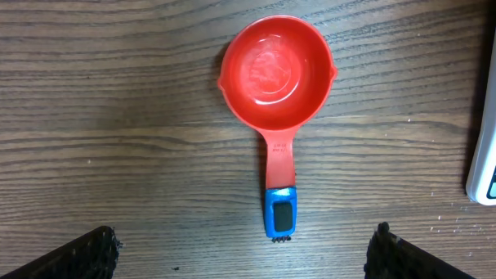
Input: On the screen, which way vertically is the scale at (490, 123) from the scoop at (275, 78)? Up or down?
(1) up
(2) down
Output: 2
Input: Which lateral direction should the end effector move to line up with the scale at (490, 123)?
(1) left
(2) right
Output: 2
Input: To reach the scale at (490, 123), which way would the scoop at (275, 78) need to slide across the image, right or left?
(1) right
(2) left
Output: 1
